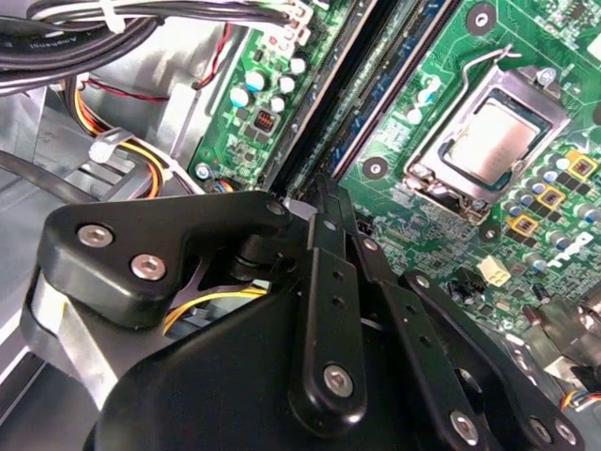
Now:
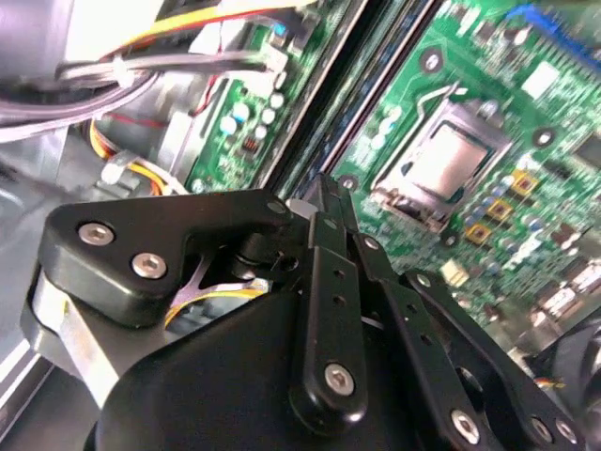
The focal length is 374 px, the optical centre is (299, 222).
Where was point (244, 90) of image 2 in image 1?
[259, 53]
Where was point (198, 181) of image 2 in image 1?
[203, 166]
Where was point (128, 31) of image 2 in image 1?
out of view
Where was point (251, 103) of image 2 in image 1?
[266, 71]
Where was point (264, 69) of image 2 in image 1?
[286, 18]
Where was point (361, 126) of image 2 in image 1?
[395, 97]
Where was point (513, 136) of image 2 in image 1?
[570, 111]
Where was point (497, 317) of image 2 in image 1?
[540, 321]
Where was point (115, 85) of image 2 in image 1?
[104, 29]
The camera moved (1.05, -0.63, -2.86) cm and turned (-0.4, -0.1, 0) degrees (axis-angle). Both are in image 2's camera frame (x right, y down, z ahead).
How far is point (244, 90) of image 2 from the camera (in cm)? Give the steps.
Same point in image 1: (259, 53)
Lens distortion: small
With the camera's turn undone = (259, 53) rotated by (0.4, 0.1, 0) degrees = (260, 50)
Disparity in y = 50 - 90 = -40 px
Pixels from centre = 50 - 222 = -172 px
Depth = (focal length × move down - pixels from centre × move ahead) / disparity = (374 × (-0.63) - (-172) × (-2.86)) / (-40) = (-235.62 - 491.92) / (-40) = -727.54 / (-40) = 18.2 cm
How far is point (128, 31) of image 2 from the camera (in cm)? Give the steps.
Same point in image 1: out of view, so can't triangulate
Depth ≈ 19.0 cm
